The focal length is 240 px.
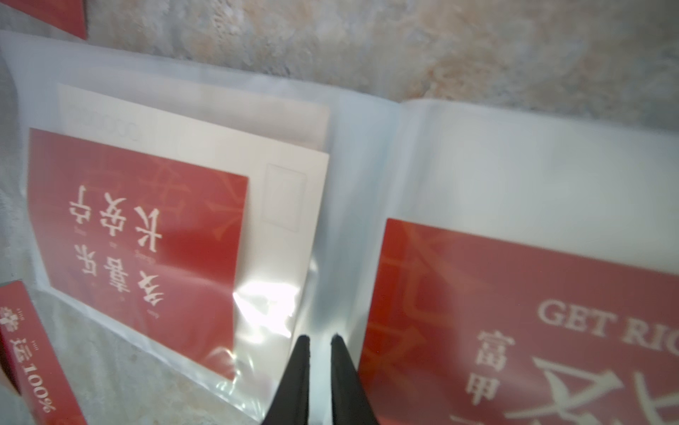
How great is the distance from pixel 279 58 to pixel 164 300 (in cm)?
11.7

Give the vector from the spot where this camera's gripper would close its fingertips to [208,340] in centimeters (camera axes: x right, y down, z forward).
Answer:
(-5.5, 0.6, 1.7)

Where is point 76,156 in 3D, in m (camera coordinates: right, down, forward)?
(-0.124, -0.026, 0.118)

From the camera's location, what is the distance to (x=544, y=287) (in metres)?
0.069

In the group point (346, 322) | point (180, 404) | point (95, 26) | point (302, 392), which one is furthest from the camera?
point (180, 404)

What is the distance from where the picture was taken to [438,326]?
76mm

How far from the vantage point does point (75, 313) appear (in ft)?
0.594

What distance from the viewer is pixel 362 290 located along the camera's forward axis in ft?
0.286

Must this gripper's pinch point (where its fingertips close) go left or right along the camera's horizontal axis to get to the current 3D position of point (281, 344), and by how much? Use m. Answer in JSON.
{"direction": "left", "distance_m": 0.019}

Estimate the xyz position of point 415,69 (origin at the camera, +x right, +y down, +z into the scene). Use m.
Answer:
(0.034, -0.050, 0.089)

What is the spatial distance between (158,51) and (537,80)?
0.161m

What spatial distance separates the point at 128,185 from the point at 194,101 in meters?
0.051

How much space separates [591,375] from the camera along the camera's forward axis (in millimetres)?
69

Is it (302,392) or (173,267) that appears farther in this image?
(173,267)

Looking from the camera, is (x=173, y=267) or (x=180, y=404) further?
(x=180, y=404)

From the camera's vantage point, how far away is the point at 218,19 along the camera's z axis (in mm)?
106

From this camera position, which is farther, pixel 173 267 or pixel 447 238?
pixel 173 267

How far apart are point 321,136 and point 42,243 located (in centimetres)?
17.7

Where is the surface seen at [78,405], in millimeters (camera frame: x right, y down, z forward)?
(-212, 155, 204)

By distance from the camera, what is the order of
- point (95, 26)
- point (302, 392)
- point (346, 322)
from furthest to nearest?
point (95, 26) > point (346, 322) > point (302, 392)

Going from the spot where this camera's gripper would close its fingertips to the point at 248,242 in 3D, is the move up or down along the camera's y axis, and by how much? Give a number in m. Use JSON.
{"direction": "up", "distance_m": 0.039}

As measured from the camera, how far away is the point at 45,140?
0.407 feet

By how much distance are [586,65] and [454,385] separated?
0.342 ft

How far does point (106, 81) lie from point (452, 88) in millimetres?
147

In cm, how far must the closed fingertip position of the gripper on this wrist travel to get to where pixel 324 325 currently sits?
0.8

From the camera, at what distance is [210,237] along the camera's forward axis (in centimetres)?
10.0

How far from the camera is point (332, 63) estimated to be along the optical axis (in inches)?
3.78
